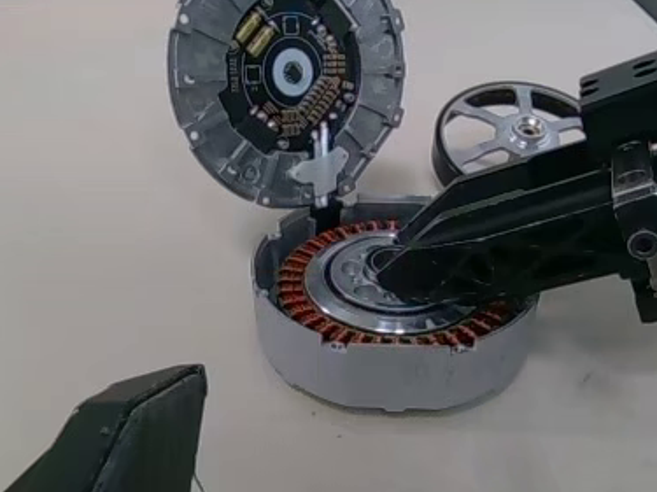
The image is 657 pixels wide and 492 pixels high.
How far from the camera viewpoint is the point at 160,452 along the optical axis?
0.273 feet

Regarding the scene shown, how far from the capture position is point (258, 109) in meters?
0.21

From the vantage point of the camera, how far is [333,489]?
0.17 meters

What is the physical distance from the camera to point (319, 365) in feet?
0.59

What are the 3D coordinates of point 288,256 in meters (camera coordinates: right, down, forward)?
(-0.012, 0.003, 0.206)

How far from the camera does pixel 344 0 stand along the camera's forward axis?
0.20 m

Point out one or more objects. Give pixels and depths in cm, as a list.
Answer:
- spoked rotor [510,126]: 27.5 cm
- lid [286,63]: 21.0 cm

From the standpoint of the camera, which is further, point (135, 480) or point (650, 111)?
point (650, 111)

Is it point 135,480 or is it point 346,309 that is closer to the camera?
point 135,480

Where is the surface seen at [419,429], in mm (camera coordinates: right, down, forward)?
(25, 50, 183)

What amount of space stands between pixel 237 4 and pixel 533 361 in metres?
0.14

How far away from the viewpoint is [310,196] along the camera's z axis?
0.712 feet

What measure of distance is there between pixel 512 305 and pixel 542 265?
1.9cm

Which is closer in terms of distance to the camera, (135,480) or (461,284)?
(135,480)

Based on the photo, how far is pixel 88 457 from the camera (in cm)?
7.0

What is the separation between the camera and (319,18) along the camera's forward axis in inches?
8.11

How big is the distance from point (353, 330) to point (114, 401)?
10.4 cm

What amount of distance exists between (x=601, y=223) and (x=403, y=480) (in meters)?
0.08
